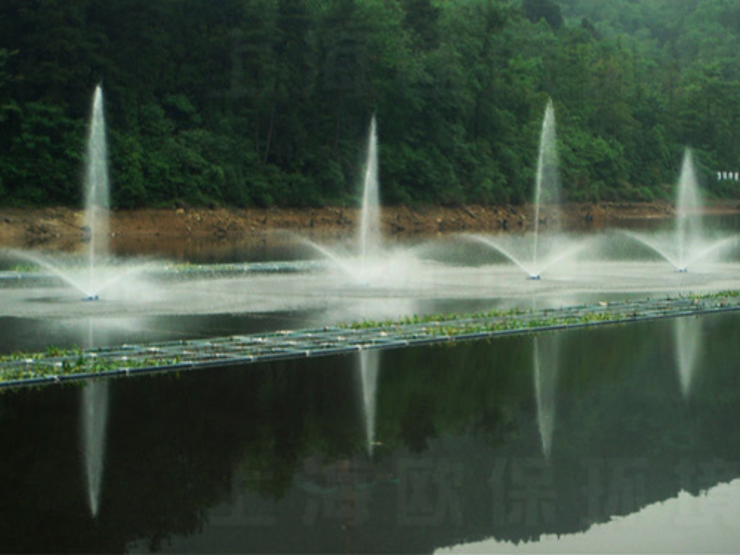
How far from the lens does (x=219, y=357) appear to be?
57.9 feet

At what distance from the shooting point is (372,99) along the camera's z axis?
231ft

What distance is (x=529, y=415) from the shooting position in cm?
1428

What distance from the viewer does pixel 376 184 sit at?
217 feet

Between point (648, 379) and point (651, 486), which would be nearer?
point (651, 486)

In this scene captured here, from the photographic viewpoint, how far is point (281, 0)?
218 feet

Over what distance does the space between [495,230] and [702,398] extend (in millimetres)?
53278

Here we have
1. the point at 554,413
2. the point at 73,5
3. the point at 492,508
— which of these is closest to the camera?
the point at 492,508

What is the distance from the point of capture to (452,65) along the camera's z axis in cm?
7619

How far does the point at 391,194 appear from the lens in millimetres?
68188

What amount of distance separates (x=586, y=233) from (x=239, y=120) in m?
20.5

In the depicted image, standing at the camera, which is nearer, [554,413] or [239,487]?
[239,487]

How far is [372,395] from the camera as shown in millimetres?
15180

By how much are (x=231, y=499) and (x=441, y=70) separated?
67.2 m

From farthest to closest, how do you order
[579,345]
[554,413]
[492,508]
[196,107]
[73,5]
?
[196,107], [73,5], [579,345], [554,413], [492,508]

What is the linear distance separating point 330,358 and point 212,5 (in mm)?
50231

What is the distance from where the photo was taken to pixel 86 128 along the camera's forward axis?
178ft

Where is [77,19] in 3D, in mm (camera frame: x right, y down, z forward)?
(-13741, -12106, 54179)

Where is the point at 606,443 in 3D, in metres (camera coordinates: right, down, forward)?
(2.67, 1.88, 13.05)

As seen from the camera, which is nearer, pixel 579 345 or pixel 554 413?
pixel 554 413

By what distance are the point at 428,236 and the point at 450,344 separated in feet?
129

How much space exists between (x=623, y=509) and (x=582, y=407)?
12.1 ft

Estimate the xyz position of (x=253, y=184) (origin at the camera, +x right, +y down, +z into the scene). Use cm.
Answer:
(-618, -496, 6128)
